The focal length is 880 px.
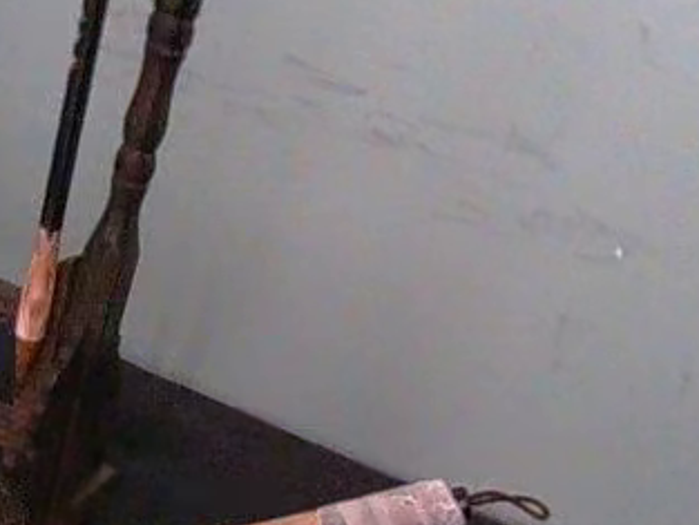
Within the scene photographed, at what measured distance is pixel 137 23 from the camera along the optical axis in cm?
44.1

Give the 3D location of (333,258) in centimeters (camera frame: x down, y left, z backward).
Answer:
(-0.1, 0.8, -44.8)

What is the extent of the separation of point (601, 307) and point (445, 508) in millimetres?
242

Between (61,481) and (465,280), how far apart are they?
0.217 m

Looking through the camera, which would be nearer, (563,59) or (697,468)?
(563,59)

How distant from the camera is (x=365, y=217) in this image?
438 millimetres

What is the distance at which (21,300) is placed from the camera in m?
0.274

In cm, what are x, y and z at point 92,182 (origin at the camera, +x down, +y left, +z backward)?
(-4.2, 13.6, -46.9)

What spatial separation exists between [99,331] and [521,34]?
0.759 ft

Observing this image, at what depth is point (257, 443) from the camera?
0.451 m

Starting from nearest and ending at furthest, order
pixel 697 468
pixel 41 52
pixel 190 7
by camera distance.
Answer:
pixel 190 7
pixel 697 468
pixel 41 52

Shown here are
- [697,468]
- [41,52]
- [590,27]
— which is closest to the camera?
[590,27]

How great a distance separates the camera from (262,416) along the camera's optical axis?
0.479 m

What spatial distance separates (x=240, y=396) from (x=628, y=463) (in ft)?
0.676

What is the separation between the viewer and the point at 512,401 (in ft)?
1.454

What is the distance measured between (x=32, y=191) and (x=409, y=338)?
220mm

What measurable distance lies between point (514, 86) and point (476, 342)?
123mm

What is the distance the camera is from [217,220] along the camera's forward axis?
0.457 metres

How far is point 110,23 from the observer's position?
44.5 centimetres

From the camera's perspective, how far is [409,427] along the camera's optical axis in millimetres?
460

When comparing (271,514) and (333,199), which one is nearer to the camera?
(271,514)

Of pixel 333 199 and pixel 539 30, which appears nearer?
pixel 539 30

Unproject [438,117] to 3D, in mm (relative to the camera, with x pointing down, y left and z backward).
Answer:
(-66, -41, -418)
